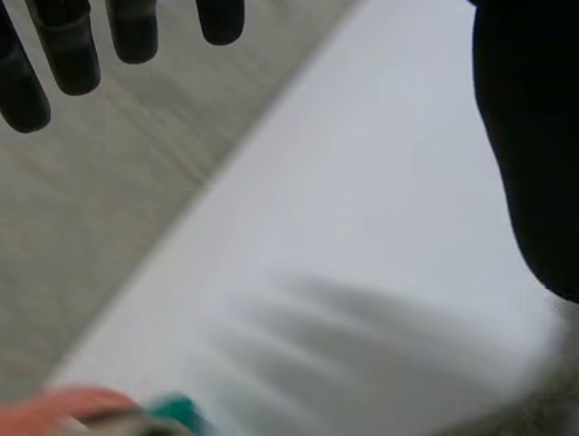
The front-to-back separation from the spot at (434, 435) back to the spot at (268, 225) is 0.217 m.
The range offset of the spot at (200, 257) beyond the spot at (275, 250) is 0.080 m.
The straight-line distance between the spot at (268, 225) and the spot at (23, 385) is 0.295 m.
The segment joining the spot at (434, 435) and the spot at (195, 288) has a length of 0.258 m.
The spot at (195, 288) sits 0.420 m from the camera.
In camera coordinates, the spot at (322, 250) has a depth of 0.338 m.
